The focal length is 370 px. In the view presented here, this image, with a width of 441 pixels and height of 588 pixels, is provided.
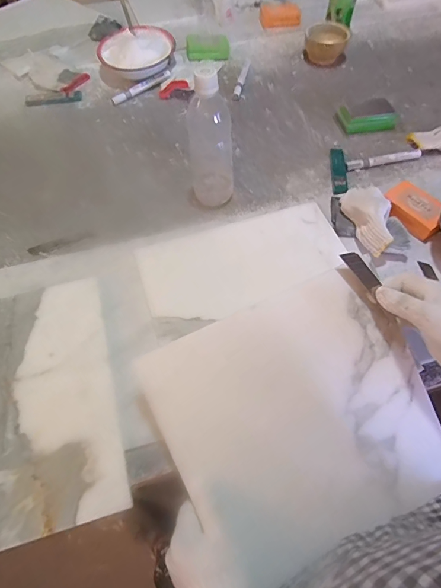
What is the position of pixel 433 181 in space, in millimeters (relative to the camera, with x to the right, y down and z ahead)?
(368, -194, 644)

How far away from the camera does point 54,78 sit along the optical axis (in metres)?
0.797

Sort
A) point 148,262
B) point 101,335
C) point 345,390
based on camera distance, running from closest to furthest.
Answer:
point 345,390 < point 101,335 < point 148,262

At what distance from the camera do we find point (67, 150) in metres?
0.700

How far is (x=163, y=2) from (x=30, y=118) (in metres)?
0.513

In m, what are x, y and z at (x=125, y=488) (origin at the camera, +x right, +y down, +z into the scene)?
(-0.102, 0.209, 0.401)

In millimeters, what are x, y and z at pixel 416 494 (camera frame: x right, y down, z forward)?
(233, 238, 442)

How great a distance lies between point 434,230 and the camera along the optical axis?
552 millimetres

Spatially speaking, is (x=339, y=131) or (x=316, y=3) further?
(x=316, y=3)

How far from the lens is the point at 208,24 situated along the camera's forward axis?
914mm

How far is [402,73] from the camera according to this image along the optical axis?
0.827 metres

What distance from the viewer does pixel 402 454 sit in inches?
17.43

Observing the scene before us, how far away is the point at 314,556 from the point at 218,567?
118 mm

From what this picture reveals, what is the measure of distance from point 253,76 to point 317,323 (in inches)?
25.37

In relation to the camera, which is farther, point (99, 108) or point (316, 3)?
point (316, 3)

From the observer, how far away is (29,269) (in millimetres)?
552

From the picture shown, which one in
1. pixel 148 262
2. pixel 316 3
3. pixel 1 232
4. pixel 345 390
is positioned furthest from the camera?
pixel 316 3

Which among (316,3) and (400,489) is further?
(316,3)

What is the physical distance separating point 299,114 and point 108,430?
2.237 feet

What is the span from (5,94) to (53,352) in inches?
24.68

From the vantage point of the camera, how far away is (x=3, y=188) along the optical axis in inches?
25.85

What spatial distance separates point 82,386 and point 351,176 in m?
0.548

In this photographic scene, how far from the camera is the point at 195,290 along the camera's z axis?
519 mm
